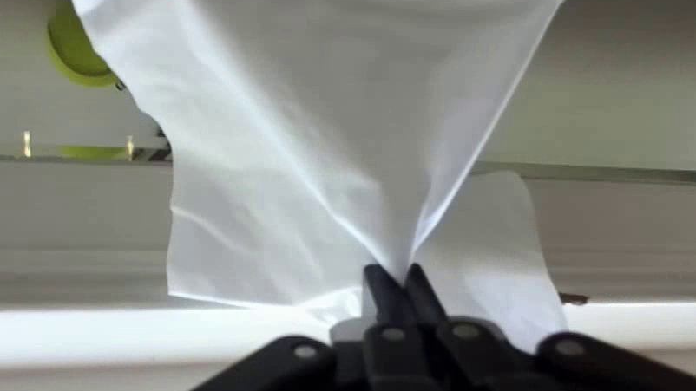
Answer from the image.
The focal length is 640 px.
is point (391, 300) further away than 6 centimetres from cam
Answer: yep
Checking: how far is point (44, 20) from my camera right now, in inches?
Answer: Approximately 18.0 inches.
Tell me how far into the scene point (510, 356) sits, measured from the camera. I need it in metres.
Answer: 0.123 metres from the camera.
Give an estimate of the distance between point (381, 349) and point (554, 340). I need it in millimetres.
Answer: They're about 34 millimetres apart.
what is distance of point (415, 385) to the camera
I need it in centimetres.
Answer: I'd say 10.3 centimetres.
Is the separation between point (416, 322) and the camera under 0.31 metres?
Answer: yep
